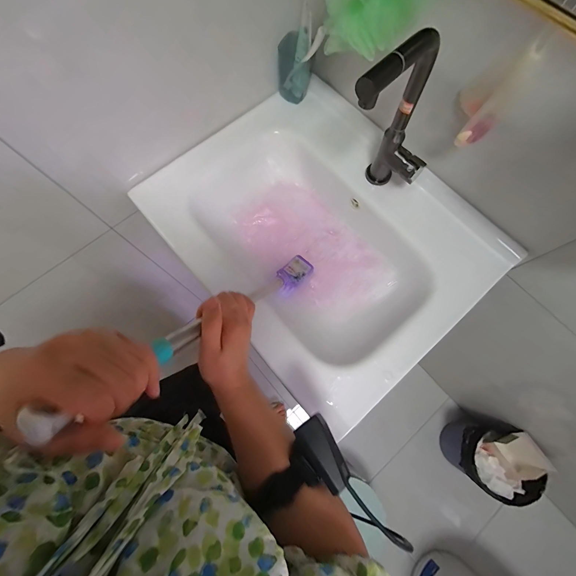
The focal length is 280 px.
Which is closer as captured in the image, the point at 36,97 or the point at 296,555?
the point at 296,555

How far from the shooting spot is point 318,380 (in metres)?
0.465

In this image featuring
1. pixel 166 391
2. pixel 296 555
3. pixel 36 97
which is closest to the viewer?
pixel 296 555

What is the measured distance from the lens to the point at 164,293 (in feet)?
2.604

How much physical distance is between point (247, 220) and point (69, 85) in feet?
1.174

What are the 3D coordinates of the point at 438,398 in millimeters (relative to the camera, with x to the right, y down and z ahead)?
(714, 526, 1348)

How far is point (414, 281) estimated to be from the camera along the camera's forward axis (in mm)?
586

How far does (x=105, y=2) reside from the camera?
386 millimetres

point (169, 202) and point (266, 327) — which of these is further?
point (169, 202)

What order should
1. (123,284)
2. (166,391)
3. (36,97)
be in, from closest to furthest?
(36,97) < (166,391) < (123,284)

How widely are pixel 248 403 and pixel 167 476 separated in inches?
4.60

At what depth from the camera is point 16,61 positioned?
1.216 ft

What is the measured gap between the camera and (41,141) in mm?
464

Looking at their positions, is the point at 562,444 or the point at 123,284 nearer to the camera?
the point at 123,284

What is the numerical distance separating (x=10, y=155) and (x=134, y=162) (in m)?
0.188

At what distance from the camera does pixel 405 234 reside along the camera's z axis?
615 millimetres

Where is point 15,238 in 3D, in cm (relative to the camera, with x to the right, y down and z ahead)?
(-50.8, -9.2, 53.0)

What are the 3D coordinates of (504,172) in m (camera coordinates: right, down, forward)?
(0.391, -0.209, 0.511)

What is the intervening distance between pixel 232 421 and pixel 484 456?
46.89 inches

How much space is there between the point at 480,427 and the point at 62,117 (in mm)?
1457

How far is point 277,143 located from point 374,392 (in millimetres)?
544

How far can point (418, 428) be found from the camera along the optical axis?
1.356 m

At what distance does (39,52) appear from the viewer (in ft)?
1.249
